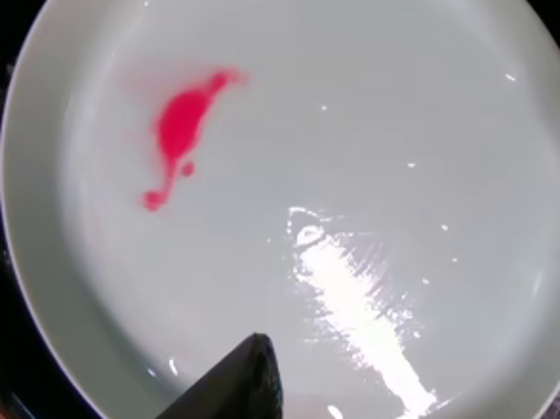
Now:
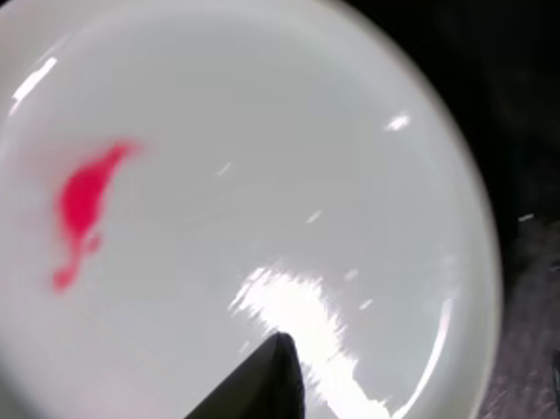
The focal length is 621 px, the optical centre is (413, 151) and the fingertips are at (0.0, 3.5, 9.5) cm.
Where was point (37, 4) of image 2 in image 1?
out of view
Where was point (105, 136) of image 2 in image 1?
[211, 63]
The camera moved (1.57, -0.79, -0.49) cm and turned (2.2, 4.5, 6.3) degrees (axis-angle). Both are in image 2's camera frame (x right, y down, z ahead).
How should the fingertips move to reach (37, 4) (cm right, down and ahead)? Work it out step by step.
In image 1: out of view, so can't triangulate
Depth ≈ 17.7 cm
Right of the camera ≈ -10.9 cm
Down from the camera ≈ -4.2 cm
From the fingertips = (right, down, depth) − fingertips = (-10.9, -4.2, 17.7) − (0.0, 3.5, 9.5) = (-10.9, -7.7, 8.2) cm
Would the fingertips close on that exact spot? no
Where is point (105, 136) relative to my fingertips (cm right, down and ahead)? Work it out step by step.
In image 1: (211, 63)
Lens distortion: small
Without the rotation = (211, 63) rotated by (-2.2, -4.5, -6.3) degrees = (149, 111)
Disparity in x = 149 − 105 = 44 px
Pixels from centre = 149 − 413 = -264 px
Depth = (focal length × move right − pixels from centre × move ahead) ÷ disparity = (621 × 1.57 − (-264) × (-0.49)) ÷ 44 = (974.97 − 129.36) ÷ 44 = 845.61 ÷ 44 = 19.2 cm
Right of the camera = (x − centre x) × depth ÷ focal length = (105 − 413) × 19.2 ÷ 621 = -9.5 cm
Down from the camera = (y − centre y) × depth ÷ focal length = (136 − 151) × 19.2 ÷ 621 = -0.5 cm
From the fingertips = (right, down, depth) − fingertips = (-9.5, -0.5, 19.2) − (0.0, 3.5, 9.5) = (-9.5, -4.0, 9.7) cm
Would the fingertips close on that exact spot? no
